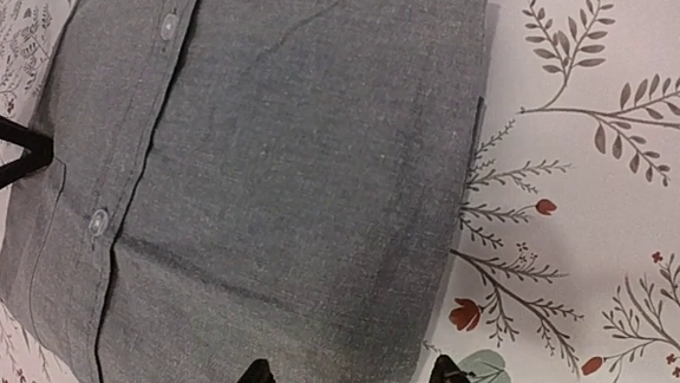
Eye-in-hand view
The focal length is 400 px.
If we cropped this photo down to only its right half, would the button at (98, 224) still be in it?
no

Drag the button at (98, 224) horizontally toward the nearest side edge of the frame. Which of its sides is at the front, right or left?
left

